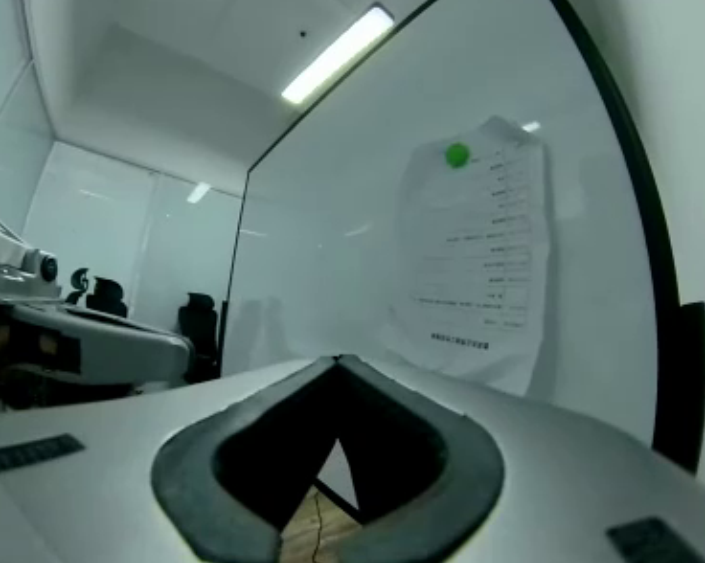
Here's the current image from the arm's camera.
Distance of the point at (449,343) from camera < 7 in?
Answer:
no
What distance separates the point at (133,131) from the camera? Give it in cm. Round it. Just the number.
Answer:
235
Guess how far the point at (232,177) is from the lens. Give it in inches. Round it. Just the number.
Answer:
121
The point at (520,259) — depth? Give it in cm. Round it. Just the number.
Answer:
28
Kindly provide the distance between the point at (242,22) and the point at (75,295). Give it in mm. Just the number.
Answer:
2972
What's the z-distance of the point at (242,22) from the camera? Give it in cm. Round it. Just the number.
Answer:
195
